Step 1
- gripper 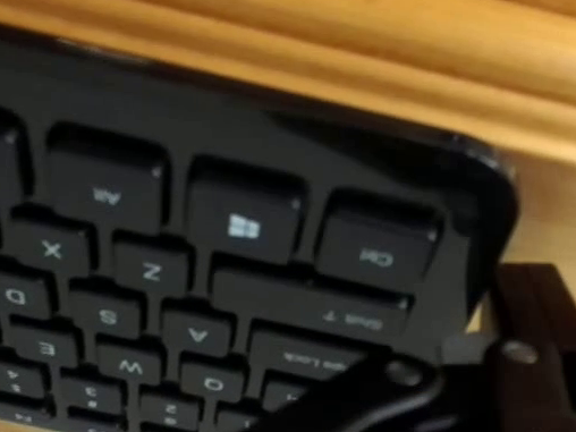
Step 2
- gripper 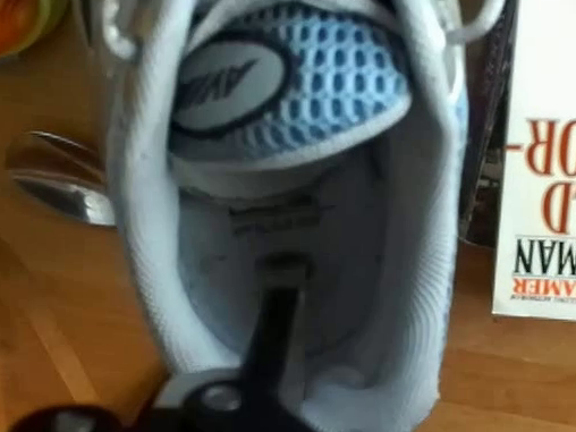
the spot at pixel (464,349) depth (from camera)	39.9 cm.
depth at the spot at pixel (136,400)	44.8 cm.
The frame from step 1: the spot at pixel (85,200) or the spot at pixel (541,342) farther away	The spot at pixel (85,200).
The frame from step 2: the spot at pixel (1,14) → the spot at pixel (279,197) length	16.9 cm.
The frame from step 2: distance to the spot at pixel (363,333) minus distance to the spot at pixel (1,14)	-13.5 cm.
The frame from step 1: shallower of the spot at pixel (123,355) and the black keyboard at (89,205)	The black keyboard at (89,205).
